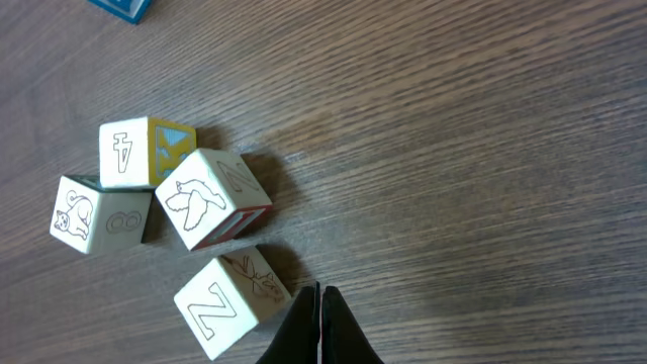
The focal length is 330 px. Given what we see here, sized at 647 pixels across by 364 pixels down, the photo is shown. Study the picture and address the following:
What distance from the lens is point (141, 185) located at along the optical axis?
0.139 meters

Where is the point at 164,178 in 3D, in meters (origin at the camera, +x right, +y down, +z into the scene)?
(-0.069, -0.001, 0.145)

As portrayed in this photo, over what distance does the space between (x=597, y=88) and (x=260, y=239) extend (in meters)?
0.141

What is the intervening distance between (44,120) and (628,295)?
0.305 m

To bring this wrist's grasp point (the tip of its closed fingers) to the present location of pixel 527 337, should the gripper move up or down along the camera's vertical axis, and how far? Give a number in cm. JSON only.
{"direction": "down", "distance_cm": 2.0}

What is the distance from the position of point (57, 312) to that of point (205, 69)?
0.588 feet

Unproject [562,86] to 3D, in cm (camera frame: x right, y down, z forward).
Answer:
(8.4, -3.3, 11.2)

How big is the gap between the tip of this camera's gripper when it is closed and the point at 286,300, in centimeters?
5.2

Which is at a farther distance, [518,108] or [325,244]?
[325,244]

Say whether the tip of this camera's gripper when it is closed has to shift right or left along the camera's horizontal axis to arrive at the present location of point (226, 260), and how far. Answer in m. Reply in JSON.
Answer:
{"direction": "left", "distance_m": 0.037}

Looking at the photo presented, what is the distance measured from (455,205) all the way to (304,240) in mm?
64

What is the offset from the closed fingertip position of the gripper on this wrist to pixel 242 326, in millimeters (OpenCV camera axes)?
(-29, 19, 27)

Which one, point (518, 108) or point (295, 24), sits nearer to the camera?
point (518, 108)

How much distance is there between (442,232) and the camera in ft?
0.411

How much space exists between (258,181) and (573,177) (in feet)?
0.403

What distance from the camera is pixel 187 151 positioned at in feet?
0.520

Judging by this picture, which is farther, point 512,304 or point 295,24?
point 295,24

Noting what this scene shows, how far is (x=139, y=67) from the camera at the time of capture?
18.0cm

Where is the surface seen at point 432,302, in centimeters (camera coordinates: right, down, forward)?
(4.3, 4.7, 12.7)

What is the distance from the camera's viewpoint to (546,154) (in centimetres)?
11.4

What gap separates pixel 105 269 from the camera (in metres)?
0.188

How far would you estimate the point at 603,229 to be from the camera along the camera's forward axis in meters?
0.108

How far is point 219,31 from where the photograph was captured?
0.531 feet

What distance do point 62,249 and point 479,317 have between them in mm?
234

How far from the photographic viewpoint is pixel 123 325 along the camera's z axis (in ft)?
0.601
